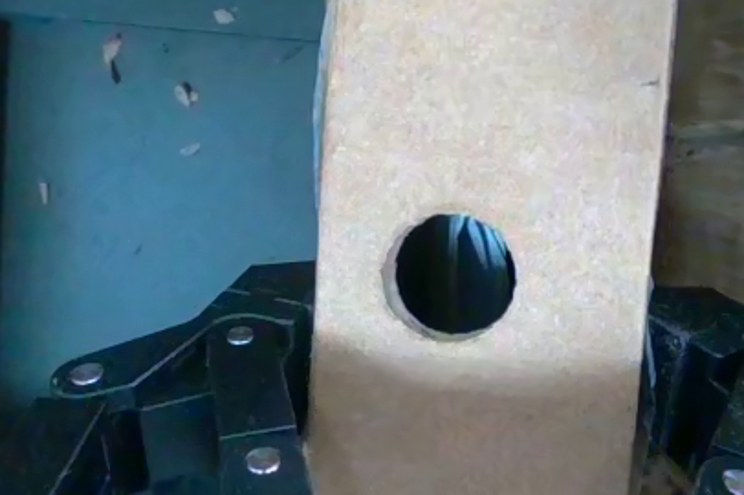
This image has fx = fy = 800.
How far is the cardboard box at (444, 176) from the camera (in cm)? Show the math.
Real size ≈ 4.9 cm
Opposite edges: (320, 165), (658, 195)
Apparent size = √((658 - 320)² + (195 - 165)²) = 339 px
Distance from the camera = focal length × real size / apparent size = 800 × 4.9 / 339 = 11.6 cm
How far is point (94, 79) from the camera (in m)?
0.325
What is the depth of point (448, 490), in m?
0.121
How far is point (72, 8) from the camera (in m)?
0.299
